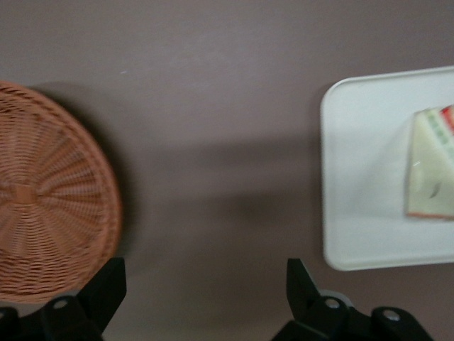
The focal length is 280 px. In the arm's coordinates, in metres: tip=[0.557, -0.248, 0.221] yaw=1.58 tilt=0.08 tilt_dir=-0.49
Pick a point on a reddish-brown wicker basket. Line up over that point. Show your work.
Reddish-brown wicker basket: at (60, 207)
Where the gripper would land: (224, 175)
Error right in the image ≈ -0.226 m
Error up in the image ≈ -0.042 m
Image right, in the arm's axes = (cos(yaw), sin(yaw)) = (cos(1.58), sin(1.58)) = (-0.009, 1.000)
Image up, in the arm's axes = (-sin(yaw), cos(yaw)) = (-1.000, -0.009)
Move = error right × image right + error up × image up = -0.226 × (-0.009, 1.000) + (-0.042) × (-1.000, -0.009) = (0.044, -0.226) m
New position = tip + move = (0.557, -0.248) + (0.044, -0.226) = (0.601, -0.474) m
Length of the move = √(0.044² + (-0.226)²) = 0.230 m
Lined up before the move (within 0.02 m)? 0.230 ≥ 0.02, so no
